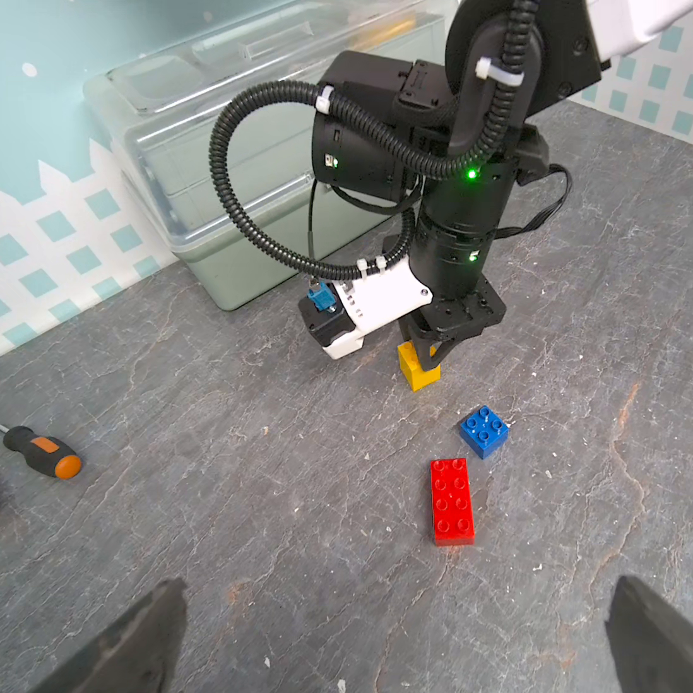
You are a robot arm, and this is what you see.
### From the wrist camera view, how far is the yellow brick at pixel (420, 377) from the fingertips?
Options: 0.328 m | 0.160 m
0.328 m

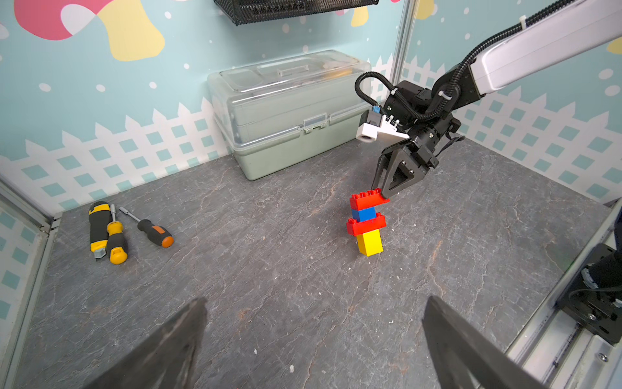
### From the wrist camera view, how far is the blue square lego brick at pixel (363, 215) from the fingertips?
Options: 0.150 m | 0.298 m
0.298 m

